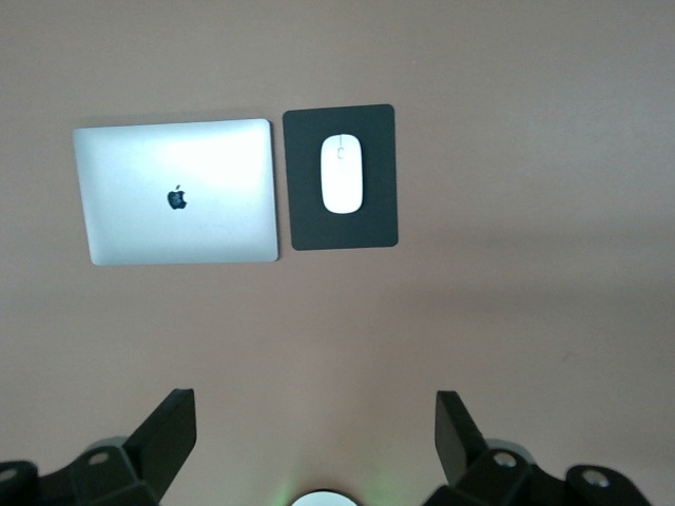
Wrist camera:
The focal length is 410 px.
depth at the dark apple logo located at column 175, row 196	62.5 centimeters
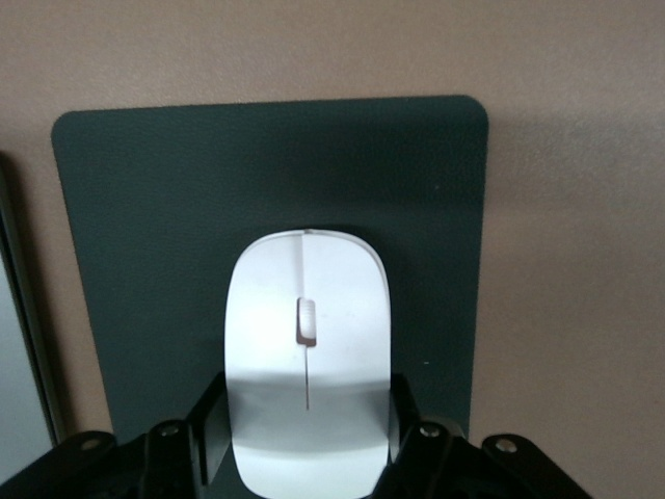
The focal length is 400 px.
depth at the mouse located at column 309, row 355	13.7 centimeters
